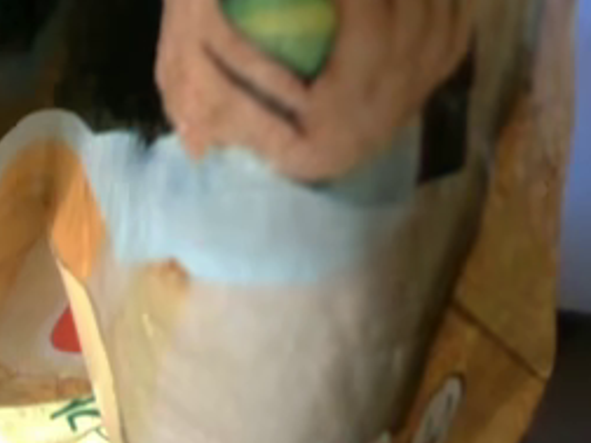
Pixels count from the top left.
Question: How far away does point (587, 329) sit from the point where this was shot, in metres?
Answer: 0.249 metres

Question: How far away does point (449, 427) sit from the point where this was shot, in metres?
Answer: 0.065 metres

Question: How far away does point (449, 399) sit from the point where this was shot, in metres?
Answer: 0.064 metres

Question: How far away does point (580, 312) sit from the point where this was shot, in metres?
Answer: 0.255 metres

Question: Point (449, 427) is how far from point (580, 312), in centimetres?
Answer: 20.7 centimetres

